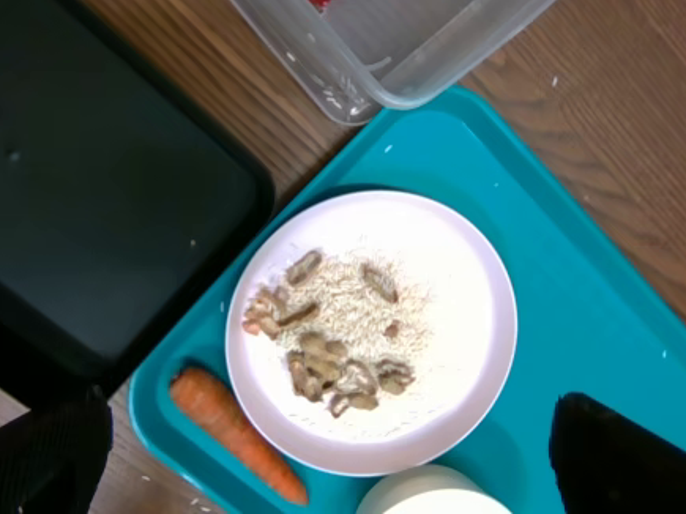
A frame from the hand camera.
The lateral offset of the teal tray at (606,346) from the gripper fingertips is 19.8 cm to the right.
Measured along the approach axis, the fingertips are short of the teal tray by 22.4 cm.
Only counting the approach direction, the white bowl at (385,221) is forward of the fingertip plane by 22.5 cm.
